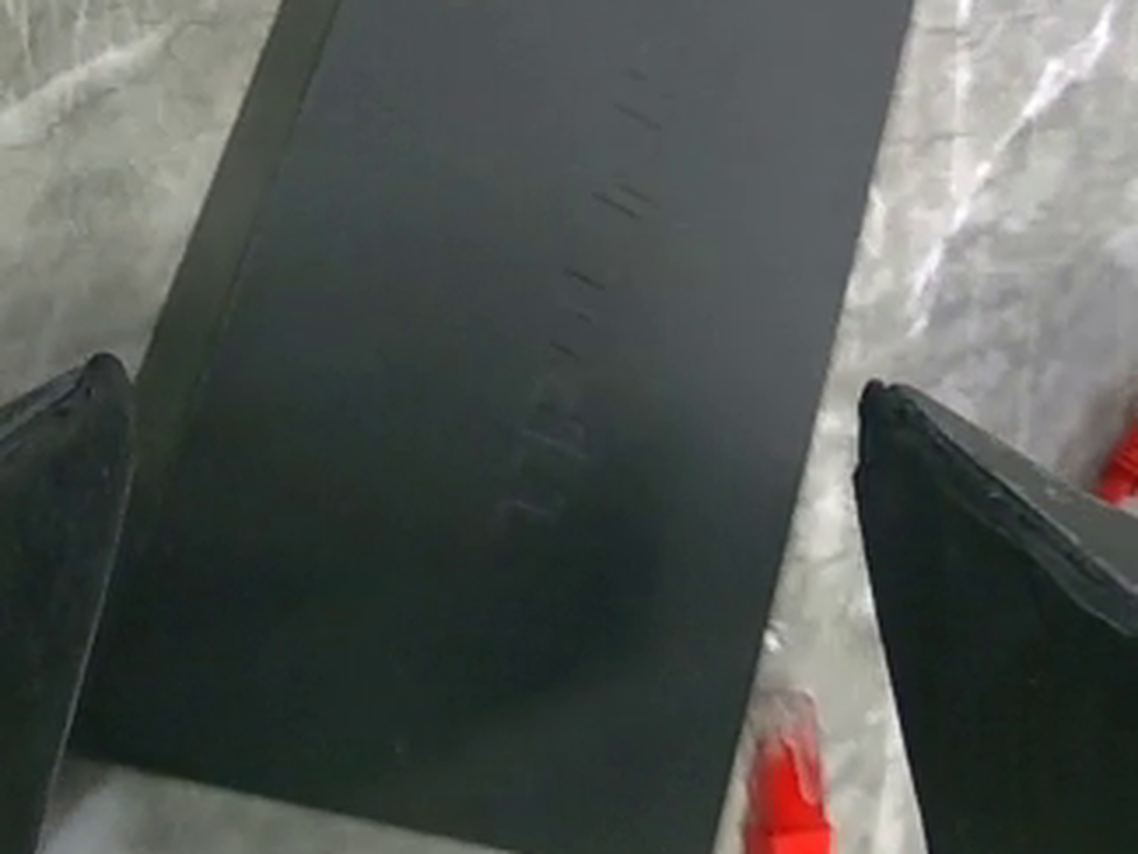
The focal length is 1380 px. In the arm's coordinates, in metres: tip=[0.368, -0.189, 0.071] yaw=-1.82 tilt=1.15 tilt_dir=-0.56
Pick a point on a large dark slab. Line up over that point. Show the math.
Large dark slab: pixel (491, 355)
Going straight down, the gripper lands at: (359, 415)
Error right in the image ≈ 0.019 m
Error up in the image ≈ 0.009 m
Image right, in the arm's axes = (cos(yaw), sin(yaw)) = (cos(-1.82), sin(-1.82)) = (-0.247, -0.969)
Image up, in the arm's axes = (-sin(yaw), cos(yaw)) = (0.969, -0.247)
Move = error right × image right + error up × image up = 0.019 × (-0.247, -0.969) + 0.009 × (0.969, -0.247) = (0.004, -0.021) m
Goal = tip + move = (0.368, -0.189) + (0.004, -0.021) = (0.372, -0.210) m
Length of the move = √(0.004² + (-0.021)²) = 0.021 m
Lined up to begin with (within 0.02 m)? 0.021 ≥ 0.02, so no
